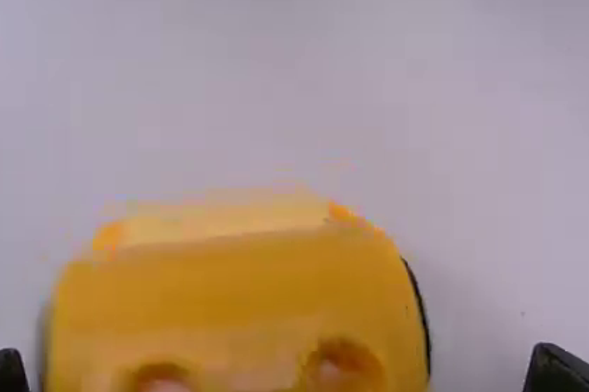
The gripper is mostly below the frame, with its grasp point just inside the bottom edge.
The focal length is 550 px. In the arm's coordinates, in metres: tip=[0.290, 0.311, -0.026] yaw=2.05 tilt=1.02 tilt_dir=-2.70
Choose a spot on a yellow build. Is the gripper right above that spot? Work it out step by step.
Yellow build: at (236, 347)
Going straight down, the gripper lands at: (278, 379)
Gap right in the image ≈ -0.007 m
Gap up in the image ≈ -0.001 m
Image right, in the arm's axes = (cos(yaw), sin(yaw)) = (cos(2.05), sin(2.05)) = (-0.461, 0.887)
Image up, in the arm's axes = (-sin(yaw), cos(yaw)) = (-0.887, -0.461)
Move = gap right × image right + gap up × image up = -0.007 × (-0.461, 0.887) + (-0.001) × (-0.887, -0.461) = (0.004, -0.006) m
Target = tip + move = (0.290, 0.311) + (0.004, -0.006) = (0.294, 0.305) m
Length of the move = √(0.004² + (-0.006)²) = 0.007 m
Lined up (within 0.02 m)? 0.007 < 0.02, so yes
